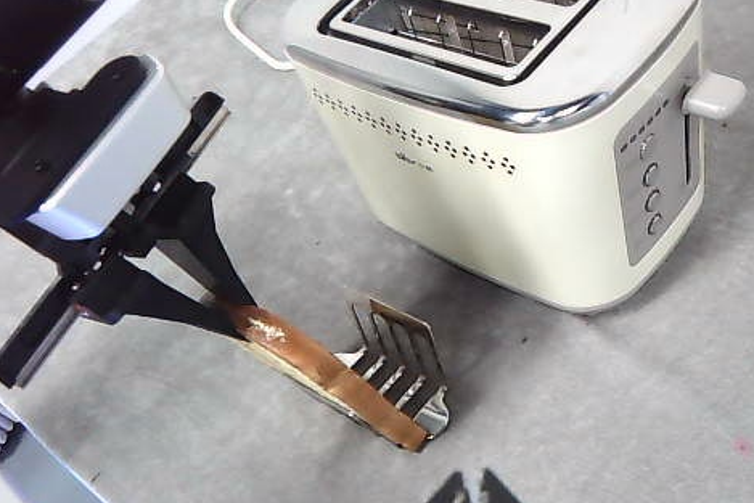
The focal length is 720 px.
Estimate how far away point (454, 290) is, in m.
0.544
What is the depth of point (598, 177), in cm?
38.4
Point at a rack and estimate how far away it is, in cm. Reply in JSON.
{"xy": [405, 362], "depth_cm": 51.3}
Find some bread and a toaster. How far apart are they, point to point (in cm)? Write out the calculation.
Bread: at (331, 381), depth ≈ 38.9 cm
Toaster: at (510, 126), depth ≈ 36.0 cm
Difference across the image ≈ 15.9 cm
Depth difference = 38.9 - 36.0 = 2.9 cm
Distance = √(difference across the image² + depth difference²) = √(15.9² + 2.9²) = 16.2 cm
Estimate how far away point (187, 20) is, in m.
0.886
